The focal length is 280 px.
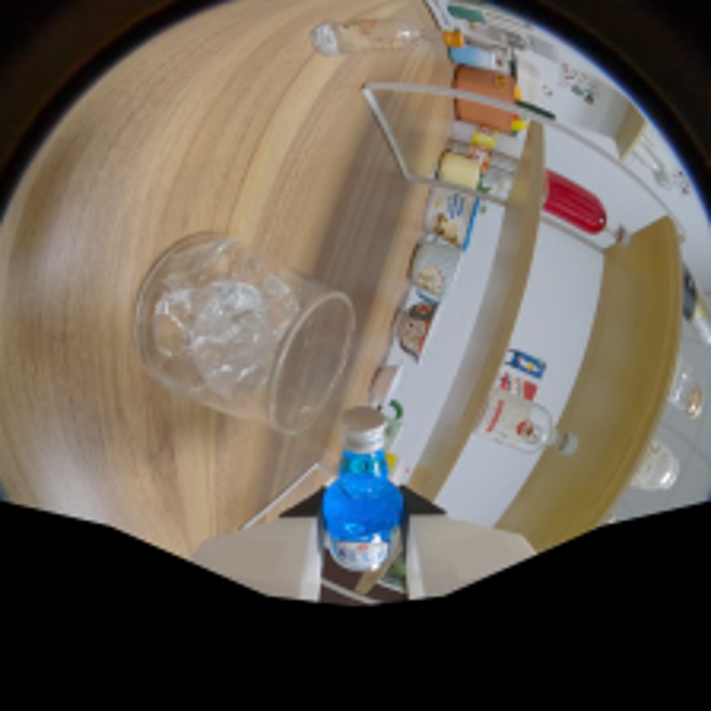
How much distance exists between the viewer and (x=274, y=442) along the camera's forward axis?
0.900 feet

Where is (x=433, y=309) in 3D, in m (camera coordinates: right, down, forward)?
(0.158, -0.098, 0.545)

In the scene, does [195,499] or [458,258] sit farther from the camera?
[458,258]

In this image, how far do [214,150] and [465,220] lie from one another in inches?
19.87

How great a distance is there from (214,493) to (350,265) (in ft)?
0.868

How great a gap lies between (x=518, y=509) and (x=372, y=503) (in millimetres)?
342

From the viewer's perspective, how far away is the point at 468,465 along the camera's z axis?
6.422ft

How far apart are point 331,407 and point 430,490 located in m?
0.258

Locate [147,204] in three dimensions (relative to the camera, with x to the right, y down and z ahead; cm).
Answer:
(-8.7, -6.4, 7.6)

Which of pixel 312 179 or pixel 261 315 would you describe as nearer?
pixel 261 315

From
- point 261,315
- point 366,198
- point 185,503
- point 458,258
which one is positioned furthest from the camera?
point 458,258

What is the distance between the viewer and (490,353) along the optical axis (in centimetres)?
15.2

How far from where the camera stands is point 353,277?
0.312 m

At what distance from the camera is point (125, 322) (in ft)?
0.295

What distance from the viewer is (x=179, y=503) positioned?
15.3 centimetres

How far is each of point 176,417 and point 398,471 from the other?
2.033 feet

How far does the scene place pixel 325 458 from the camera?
19.47 inches

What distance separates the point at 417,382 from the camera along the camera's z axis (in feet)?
6.669

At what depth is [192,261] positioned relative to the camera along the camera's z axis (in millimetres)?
95

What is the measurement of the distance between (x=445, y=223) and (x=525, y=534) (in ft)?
1.832

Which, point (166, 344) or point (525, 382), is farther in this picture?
point (525, 382)

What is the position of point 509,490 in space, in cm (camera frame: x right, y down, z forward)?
(127.8, 110.7, 185.1)

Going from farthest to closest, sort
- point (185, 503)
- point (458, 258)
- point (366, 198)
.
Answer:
1. point (458, 258)
2. point (366, 198)
3. point (185, 503)
